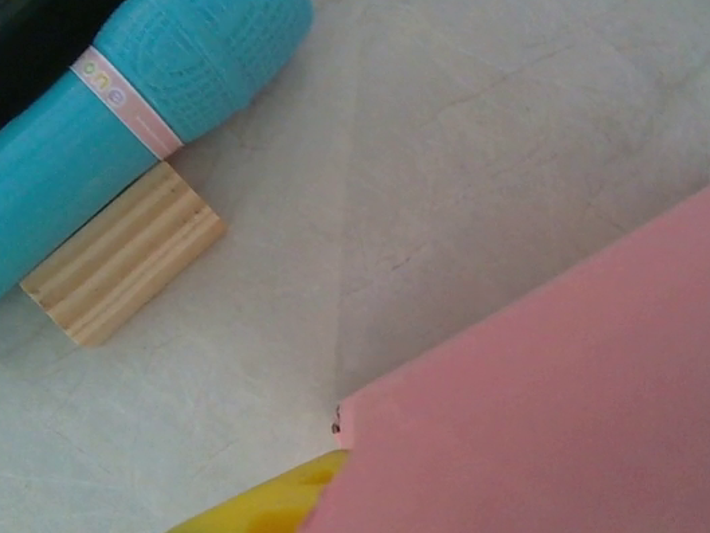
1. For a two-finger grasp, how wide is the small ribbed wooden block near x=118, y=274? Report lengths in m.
0.031 m
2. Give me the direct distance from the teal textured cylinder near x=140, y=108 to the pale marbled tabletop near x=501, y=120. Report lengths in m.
0.132 m
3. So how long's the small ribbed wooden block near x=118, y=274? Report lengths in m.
0.059 m
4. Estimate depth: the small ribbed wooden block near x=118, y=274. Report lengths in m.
0.167 m
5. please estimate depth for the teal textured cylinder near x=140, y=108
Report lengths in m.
0.149 m
